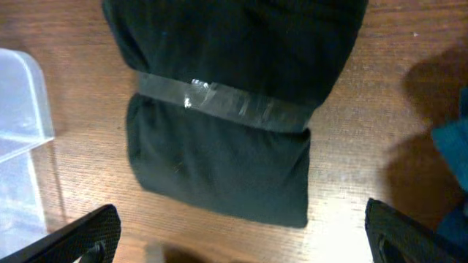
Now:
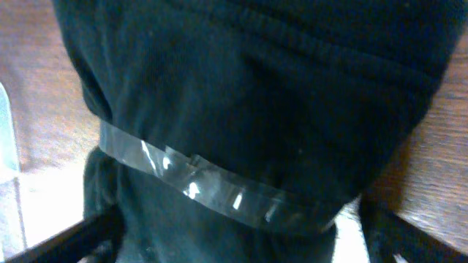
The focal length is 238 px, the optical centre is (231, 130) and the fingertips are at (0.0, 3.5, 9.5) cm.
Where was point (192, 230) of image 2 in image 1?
[214, 140]
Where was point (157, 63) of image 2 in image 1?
[186, 20]
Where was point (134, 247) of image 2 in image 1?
[170, 163]
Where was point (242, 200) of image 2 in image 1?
[247, 108]
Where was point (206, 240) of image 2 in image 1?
[224, 144]
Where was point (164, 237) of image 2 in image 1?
[193, 150]
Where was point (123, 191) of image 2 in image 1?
[161, 121]
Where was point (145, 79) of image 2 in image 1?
[178, 32]
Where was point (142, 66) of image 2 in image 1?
[176, 24]
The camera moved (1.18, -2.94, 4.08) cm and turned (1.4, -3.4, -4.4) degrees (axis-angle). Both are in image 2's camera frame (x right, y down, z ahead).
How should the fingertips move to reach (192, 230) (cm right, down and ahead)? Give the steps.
In image 1: (214, 140)
Lens distortion: small
Corrected for the turn = (214, 140) rotated by (-1.4, 3.4, 4.4) degrees = (227, 145)
Disparity in y = 145 - 230 = -85 px
Pixels from centre = 145 - 130 = 15 px
Depth = (focal length * move down - pixels from centre * move ahead) / disparity = (238 * (-2.94) - 15 * 4.08) / (-85) = (-699.72 - 61.2) / (-85) = -760.92 / (-85) = 9.0 cm
Right of the camera = (x - centre x) * depth / focal length = (192 - 231) * 9.0 / 238 = -1.5 cm
Down from the camera = (y - centre y) * depth / focal length = (230 - 130) * 9.0 / 238 = 3.8 cm
From the fingertips = (right, down, depth) - fingertips = (-1.5, 3.8, 9.0) - (0.0, 3.5, 9.5) = (-1.5, 0.3, -0.5) cm
Would closing now pinch that exact spot? yes
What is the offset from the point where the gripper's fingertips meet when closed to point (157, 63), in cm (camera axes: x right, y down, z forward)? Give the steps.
In image 1: (186, 20)
Lens distortion: small
Corrected for the turn = (186, 20) rotated by (-1.4, 3.4, 4.4) degrees = (209, 25)
Disparity in x = 209 - 157 = 52 px
Pixels from centre = 209 - 231 = -22 px
Depth = (focal length * move right - pixels from centre * move ahead) / disparity = (238 * 1.18 - (-22) * 4.08) / 52 = (280.84 - (-89.76)) / 52 = 370.6 / 52 = 7.1 cm
Right of the camera = (x - centre x) * depth / focal length = (157 - 231) * 7.1 / 238 = -2.2 cm
Down from the camera = (y - centre y) * depth / focal length = (63 - 130) * 7.1 / 238 = -2.0 cm
From the fingertips = (right, down, depth) - fingertips = (-2.2, -2.0, 7.1) - (0.0, 3.5, 9.5) = (-2.2, -5.5, -2.4) cm
Would closing now pinch that exact spot? no
